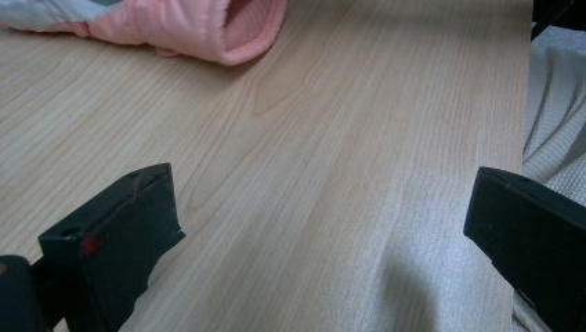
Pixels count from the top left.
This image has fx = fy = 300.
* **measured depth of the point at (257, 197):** 13.0cm.
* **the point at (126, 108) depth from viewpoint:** 15.9cm.
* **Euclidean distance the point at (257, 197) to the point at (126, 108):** 9.1cm.
